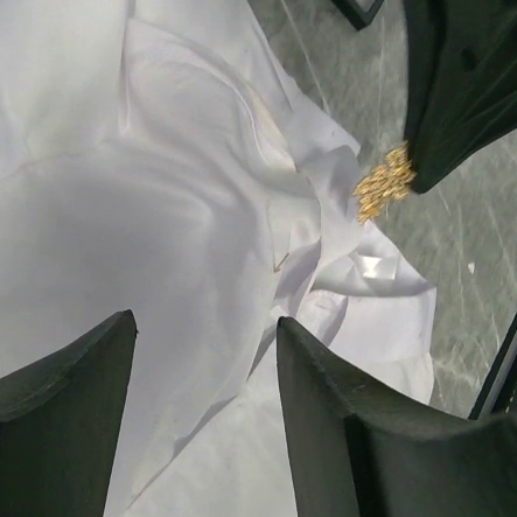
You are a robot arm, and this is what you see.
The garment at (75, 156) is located 5 inches from the end effector's fingertips.
